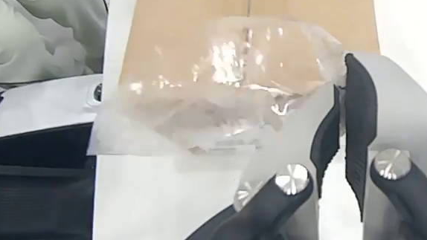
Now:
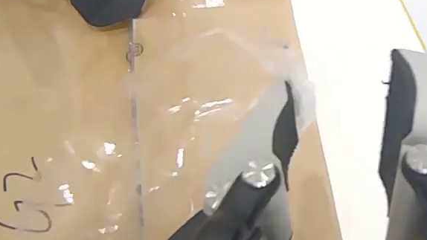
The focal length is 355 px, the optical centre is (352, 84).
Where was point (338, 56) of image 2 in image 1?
out of view
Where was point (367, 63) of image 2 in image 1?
out of view
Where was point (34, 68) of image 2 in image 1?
out of view
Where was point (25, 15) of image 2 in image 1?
out of view
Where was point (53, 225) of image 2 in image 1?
out of view
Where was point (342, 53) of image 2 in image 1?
out of view
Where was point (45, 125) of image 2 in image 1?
out of view
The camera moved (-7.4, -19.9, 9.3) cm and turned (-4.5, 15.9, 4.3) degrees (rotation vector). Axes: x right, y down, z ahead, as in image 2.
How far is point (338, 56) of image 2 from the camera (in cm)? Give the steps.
In image 1: out of view, so can't triangulate
Depth by eye ≈ 44.3 cm
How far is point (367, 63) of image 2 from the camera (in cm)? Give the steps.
In image 1: out of view, so can't triangulate
Depth by eye ≈ 44.8 cm
